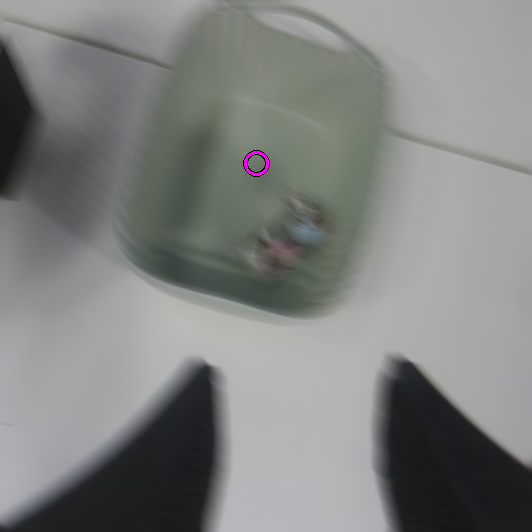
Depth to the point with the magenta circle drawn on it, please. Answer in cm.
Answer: 46.7 centimeters
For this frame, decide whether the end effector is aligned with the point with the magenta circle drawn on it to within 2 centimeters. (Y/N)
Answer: N
